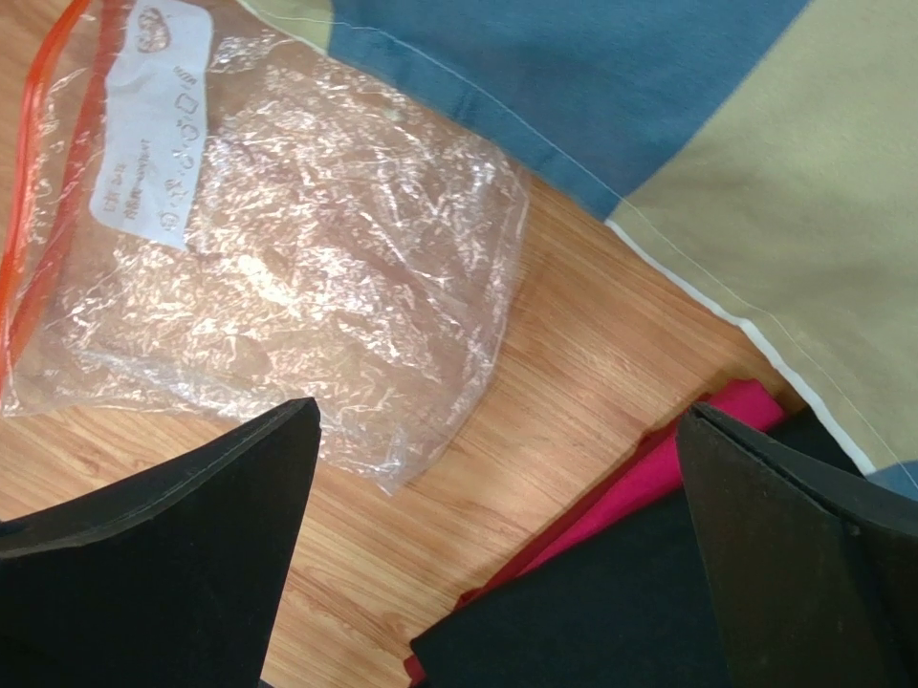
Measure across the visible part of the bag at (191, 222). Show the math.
Real size ≈ 29.9 cm
Opposite edges: (15, 189), (514, 284)
Size in pixels = sqrt((514 - 15)^2 + (284 - 189)^2) = 508 px
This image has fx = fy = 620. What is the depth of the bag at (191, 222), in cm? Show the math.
Depth = focal length * real size / size in pixels = 620 * 29.9 / 508 = 36.5 cm
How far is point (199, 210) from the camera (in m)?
0.361
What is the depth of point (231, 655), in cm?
10.1
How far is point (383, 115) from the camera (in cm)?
36.0
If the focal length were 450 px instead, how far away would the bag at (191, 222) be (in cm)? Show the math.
Depth = focal length * real size / size in pixels = 450 * 29.9 / 508 = 26.5 cm
